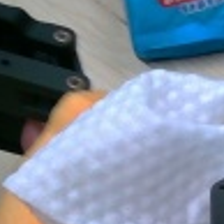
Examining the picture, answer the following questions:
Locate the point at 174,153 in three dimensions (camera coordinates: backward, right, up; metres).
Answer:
(-0.099, 0.012, -0.008)

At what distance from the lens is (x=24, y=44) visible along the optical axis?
0.617 feet

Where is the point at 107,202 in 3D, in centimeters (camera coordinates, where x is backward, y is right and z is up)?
(-10.3, -0.1, -1.8)

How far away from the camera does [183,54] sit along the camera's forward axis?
38.9cm

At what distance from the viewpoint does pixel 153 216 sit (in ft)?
0.339

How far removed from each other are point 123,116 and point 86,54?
1.058ft

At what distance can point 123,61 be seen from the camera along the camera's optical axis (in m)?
0.407

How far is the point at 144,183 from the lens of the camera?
0.333 feet

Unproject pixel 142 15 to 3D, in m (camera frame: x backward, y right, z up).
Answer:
(-0.372, 0.023, 0.068)

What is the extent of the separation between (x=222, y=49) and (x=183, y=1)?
0.168 ft

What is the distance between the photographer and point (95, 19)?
1.528ft

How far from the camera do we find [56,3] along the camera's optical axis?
1.637ft

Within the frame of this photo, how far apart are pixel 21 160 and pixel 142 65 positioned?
12.4 cm

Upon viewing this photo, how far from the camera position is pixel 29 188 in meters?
0.107

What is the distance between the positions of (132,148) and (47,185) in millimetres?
19

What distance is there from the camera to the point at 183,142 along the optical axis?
0.098m
